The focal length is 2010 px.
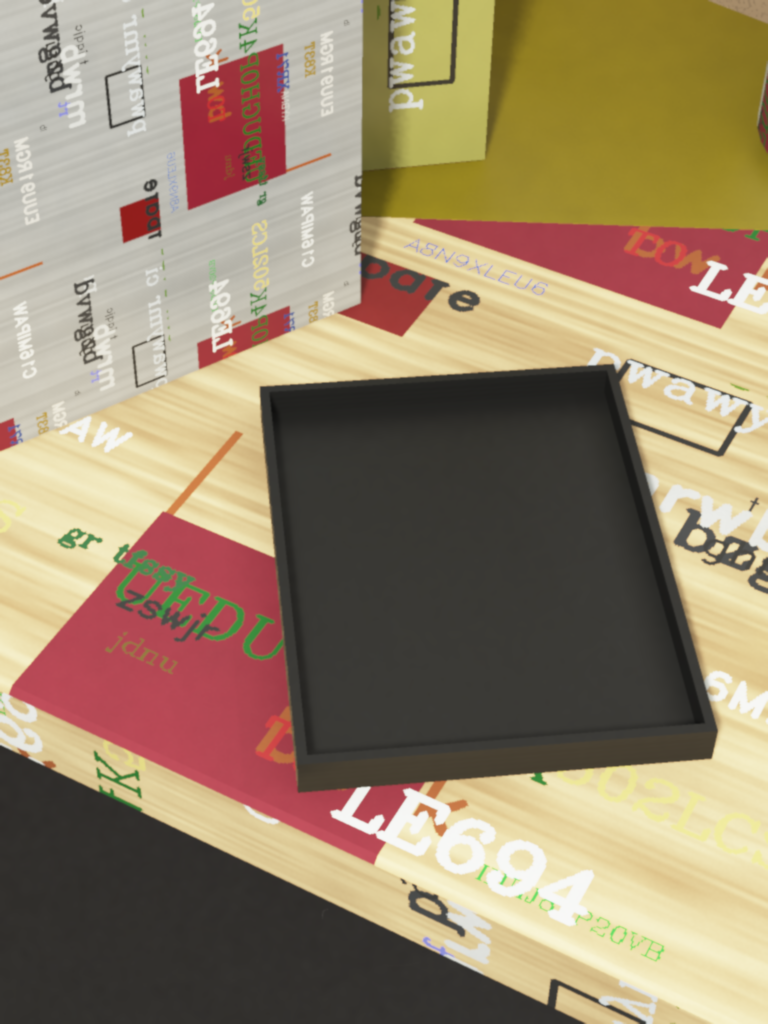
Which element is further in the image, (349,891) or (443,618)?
(443,618)

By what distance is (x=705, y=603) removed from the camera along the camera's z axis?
55.9cm

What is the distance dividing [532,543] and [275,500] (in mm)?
74

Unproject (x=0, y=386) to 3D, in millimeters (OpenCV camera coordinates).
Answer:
(-110, -36, 579)

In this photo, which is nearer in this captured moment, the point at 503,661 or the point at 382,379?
the point at 503,661

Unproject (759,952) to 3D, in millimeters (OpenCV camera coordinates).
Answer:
(90, 106, 482)

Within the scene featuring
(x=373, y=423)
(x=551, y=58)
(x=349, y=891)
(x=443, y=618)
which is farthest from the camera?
(x=551, y=58)

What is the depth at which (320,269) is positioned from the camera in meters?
0.62

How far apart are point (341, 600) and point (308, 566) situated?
0.051 ft

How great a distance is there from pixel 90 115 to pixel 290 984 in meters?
0.86

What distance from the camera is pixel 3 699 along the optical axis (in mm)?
538

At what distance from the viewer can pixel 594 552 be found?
56.8 centimetres

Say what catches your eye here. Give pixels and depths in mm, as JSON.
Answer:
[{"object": "tray", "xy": [474, 581], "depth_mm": 559}]

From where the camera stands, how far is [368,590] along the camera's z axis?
55.6 centimetres

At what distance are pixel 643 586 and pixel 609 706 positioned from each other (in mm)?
44

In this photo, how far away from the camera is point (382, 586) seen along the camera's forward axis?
1.829 ft

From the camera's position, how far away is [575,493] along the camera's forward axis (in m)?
0.58

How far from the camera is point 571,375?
0.61 meters
